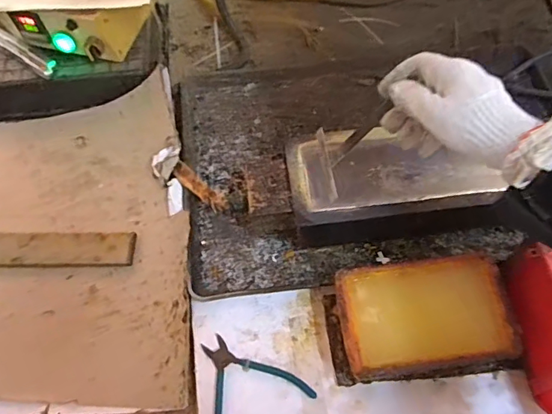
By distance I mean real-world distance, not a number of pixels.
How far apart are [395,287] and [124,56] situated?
0.578 m

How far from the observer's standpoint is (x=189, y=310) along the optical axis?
60.5cm

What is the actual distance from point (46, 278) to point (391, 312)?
484 millimetres

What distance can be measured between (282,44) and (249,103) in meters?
0.159

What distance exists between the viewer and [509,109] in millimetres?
361

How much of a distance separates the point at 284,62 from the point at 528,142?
57.0 cm

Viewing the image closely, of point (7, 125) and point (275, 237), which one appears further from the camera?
point (7, 125)

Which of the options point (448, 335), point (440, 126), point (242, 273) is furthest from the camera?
point (242, 273)

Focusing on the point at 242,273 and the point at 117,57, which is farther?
the point at 117,57

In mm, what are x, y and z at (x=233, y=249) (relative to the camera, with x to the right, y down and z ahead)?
(-58, 63, 654)

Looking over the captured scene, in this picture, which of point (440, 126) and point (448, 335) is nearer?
point (440, 126)

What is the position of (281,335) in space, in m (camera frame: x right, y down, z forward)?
(0.008, 0.169, 0.584)

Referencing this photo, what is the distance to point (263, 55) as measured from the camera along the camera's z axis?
863mm

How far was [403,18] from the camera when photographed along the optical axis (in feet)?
2.900

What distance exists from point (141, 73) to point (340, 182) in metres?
0.411

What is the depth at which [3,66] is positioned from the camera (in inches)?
31.79

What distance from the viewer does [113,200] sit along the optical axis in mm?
728

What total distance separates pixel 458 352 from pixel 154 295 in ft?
1.333

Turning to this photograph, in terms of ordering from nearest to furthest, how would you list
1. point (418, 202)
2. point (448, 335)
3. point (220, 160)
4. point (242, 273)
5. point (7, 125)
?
point (448, 335)
point (418, 202)
point (242, 273)
point (220, 160)
point (7, 125)

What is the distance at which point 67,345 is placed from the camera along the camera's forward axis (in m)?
0.625

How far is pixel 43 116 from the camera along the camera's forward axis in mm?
830

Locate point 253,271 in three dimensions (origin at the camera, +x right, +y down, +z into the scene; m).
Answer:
(-0.030, 0.091, 0.631)

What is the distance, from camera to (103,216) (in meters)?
0.718
